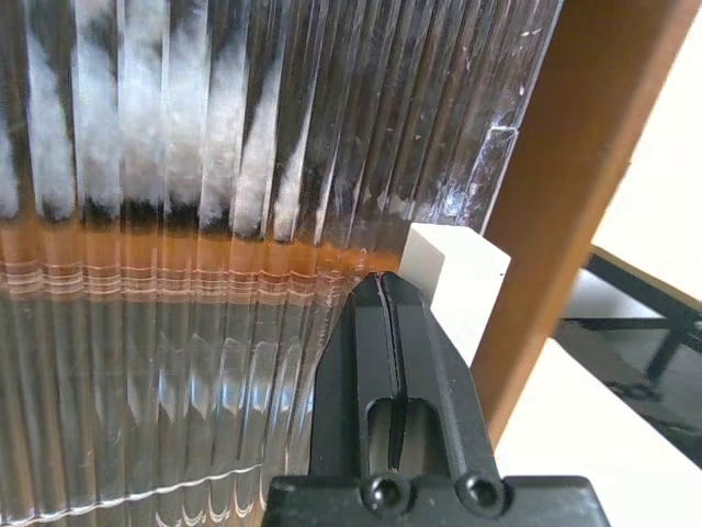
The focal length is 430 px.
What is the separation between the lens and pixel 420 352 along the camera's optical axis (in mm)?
75

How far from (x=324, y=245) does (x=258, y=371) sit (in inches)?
1.82

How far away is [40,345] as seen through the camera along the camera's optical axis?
112 mm

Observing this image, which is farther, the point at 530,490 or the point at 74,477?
the point at 74,477

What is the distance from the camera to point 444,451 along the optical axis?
0.225 feet

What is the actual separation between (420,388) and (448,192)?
64 millimetres

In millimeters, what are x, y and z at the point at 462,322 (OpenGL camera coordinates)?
(25, -13, -94)

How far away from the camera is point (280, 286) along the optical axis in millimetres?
122

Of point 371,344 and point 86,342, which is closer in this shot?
point 371,344

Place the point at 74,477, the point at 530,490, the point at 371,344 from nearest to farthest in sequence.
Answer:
the point at 530,490 < the point at 371,344 < the point at 74,477

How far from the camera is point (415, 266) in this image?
0.318 ft

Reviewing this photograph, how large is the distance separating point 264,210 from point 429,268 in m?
0.045

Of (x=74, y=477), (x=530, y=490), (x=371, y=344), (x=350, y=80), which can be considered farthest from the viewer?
(x=74, y=477)

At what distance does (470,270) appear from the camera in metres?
0.089

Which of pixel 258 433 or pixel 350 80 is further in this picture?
pixel 258 433

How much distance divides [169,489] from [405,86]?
0.471 ft

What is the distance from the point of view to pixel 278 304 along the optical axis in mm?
125

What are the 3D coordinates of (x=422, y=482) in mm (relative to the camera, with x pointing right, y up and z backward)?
(11, -31, -60)

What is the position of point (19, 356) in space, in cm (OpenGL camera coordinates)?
(-9.4, -2.7, -12.3)

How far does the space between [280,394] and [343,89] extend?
9.4cm

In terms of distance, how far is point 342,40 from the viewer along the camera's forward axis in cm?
9.6

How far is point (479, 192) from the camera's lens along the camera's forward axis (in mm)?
123

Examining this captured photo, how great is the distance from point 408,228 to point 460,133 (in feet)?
0.095
